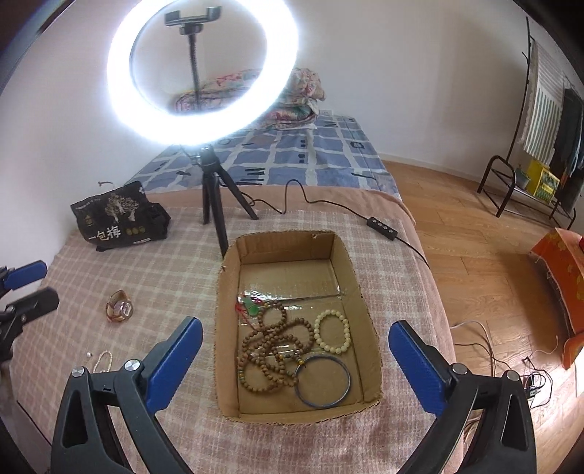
(1) Is it more than 5 in from the camera to the cardboard box at <230, 328>?
Solution: yes
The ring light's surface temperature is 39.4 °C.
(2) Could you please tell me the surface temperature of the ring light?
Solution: 39.4 °C
(3) Report the depth value at the point at <119, 306>. I need it in inches. Tell me briefly.
Solution: 12.3 in, roughly.
(4) Depth of the point at <252, 306> from the viewer, in inches? Tell me briefly.
Solution: Approximately 12.4 in.
(5) Is distance camera to the surface at <292, 283> smaller than 7 in?
Solution: no
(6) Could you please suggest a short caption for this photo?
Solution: Jewellery sorting under a ring light
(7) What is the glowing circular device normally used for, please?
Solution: Lighting photos or videos
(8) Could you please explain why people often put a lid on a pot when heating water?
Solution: A lid keeps heat and steam in, so the water boils faster.
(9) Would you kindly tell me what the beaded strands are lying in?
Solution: A brown cardboard box
